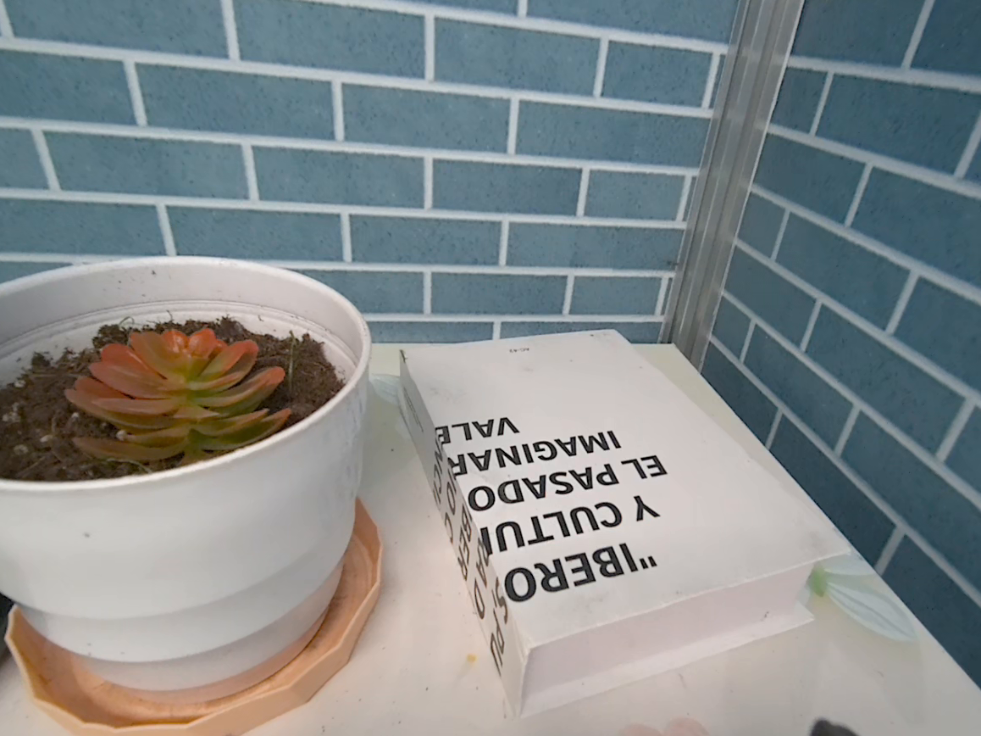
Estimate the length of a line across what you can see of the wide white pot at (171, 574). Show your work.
Real size ≈ 14.0 cm
Edges: (89, 665), (122, 261)
Apparent size = √((122 − 89)² + (665 − 261)²) = 405 px
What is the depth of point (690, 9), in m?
0.430
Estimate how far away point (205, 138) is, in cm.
40.4
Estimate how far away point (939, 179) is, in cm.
32.7
